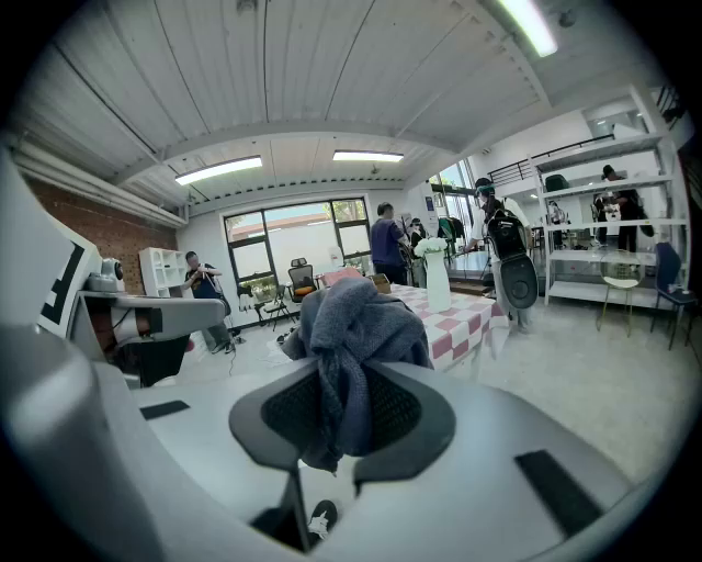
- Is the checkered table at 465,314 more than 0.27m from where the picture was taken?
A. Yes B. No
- A.
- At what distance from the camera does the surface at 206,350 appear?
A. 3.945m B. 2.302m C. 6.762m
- B.
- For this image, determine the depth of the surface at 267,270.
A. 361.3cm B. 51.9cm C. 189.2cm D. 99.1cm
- A.
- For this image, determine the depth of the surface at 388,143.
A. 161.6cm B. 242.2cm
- B.
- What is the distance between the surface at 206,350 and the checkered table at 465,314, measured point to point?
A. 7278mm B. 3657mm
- B.
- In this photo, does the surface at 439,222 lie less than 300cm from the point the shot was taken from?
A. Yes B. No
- B.
